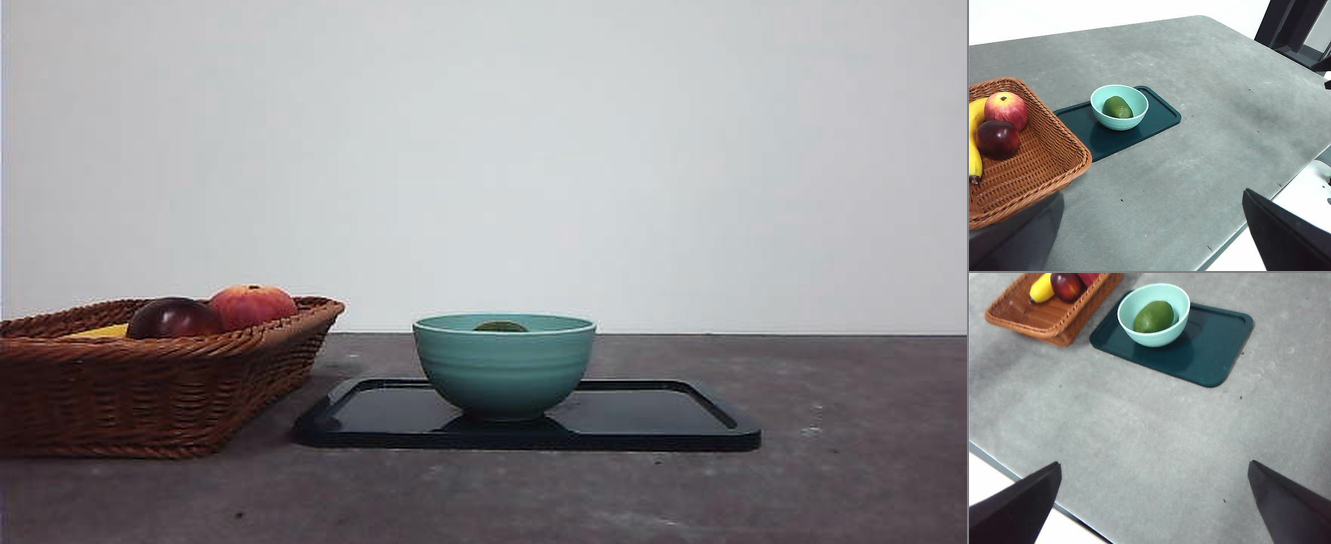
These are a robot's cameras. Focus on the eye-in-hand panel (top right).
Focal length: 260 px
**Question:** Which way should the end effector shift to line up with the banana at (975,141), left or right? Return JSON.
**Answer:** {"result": "left"}

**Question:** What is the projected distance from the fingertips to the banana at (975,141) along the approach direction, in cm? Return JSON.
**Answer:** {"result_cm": 28.1}

